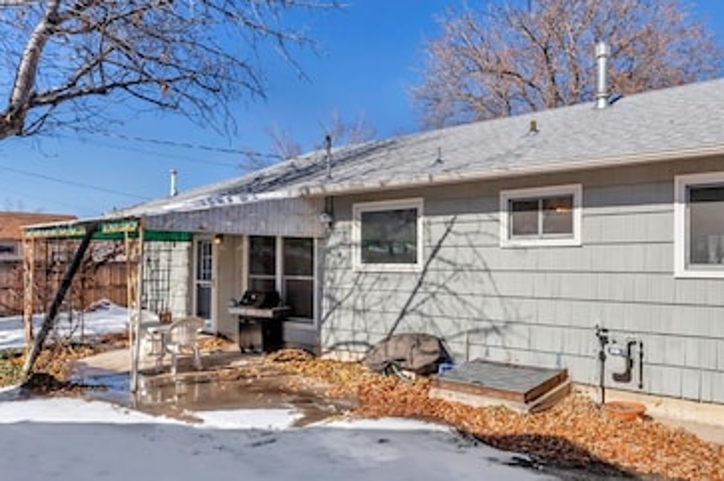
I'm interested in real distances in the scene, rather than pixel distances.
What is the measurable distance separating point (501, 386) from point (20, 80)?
642 centimetres

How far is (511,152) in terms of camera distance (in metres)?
7.07

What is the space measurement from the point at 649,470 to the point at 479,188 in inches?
151

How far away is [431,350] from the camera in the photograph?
7153 millimetres

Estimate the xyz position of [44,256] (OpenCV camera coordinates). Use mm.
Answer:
(-6059, 328, 11481)

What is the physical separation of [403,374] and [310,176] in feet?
13.2

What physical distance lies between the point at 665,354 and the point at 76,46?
7.56m

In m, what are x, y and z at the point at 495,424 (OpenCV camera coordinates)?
(1.33, 1.81, 5.37)

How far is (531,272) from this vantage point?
6537mm

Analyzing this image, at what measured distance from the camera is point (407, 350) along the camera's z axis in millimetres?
7202

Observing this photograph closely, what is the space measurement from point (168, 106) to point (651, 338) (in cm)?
653

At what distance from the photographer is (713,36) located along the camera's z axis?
1711 cm

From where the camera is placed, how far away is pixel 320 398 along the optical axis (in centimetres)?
652

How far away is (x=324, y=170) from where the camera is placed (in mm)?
9966

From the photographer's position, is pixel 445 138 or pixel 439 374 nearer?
pixel 439 374

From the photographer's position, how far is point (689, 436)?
191 inches

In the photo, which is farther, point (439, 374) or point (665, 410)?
point (439, 374)

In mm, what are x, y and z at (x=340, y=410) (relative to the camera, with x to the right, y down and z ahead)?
(-208, 1812, 5974)

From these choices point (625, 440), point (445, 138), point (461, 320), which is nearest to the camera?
point (625, 440)

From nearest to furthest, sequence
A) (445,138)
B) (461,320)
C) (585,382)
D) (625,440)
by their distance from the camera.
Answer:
1. (625,440)
2. (585,382)
3. (461,320)
4. (445,138)

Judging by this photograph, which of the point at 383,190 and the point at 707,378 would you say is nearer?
the point at 707,378

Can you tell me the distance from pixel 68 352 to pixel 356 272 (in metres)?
5.41

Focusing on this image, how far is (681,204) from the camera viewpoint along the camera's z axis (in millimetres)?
5377
